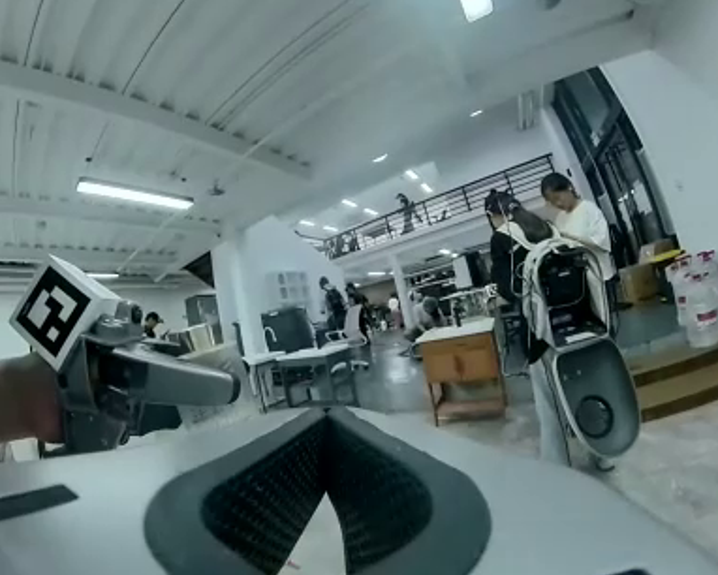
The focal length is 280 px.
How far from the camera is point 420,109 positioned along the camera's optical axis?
8.407 feet

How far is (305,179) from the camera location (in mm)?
3207

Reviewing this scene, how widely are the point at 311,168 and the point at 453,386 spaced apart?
2.907 meters

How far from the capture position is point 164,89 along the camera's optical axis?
149.6 centimetres

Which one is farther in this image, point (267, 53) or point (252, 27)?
point (267, 53)

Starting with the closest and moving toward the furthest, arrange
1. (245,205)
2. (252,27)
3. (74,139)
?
(252,27)
(74,139)
(245,205)

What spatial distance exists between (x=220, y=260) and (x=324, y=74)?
10.924ft

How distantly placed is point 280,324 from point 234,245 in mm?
1402

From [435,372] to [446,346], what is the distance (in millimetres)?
255

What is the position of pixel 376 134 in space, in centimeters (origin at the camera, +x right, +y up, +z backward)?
(22.3, 165.5, -282.2)

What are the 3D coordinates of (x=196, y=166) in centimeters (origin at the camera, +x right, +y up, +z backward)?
(-173.2, 130.8, -256.7)

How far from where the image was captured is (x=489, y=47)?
189.6 centimetres

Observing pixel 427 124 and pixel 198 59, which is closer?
pixel 198 59

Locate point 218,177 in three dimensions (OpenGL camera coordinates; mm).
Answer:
(-1631, 1297, -2916)

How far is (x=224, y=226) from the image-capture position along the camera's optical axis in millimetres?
4084

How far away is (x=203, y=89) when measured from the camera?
65.04 inches

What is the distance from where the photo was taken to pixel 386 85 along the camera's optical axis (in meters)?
2.217

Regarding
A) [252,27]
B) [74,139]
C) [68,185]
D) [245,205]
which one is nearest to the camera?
[252,27]

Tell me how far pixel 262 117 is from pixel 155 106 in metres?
0.942

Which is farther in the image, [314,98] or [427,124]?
[427,124]

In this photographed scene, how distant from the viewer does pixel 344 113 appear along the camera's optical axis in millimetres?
2490

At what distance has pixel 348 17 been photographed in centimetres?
143.0

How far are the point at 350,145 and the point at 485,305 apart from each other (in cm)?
239.5
